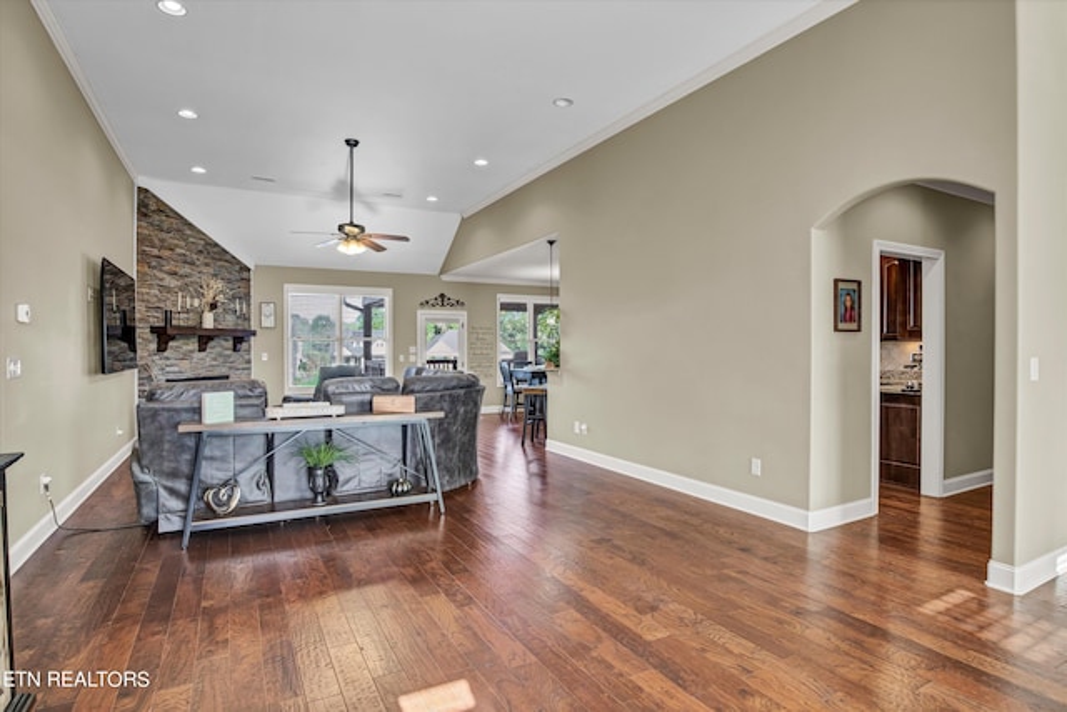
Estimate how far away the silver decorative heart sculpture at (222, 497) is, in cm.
386.1
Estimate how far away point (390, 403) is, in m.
4.328
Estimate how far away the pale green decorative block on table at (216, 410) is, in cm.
367.7
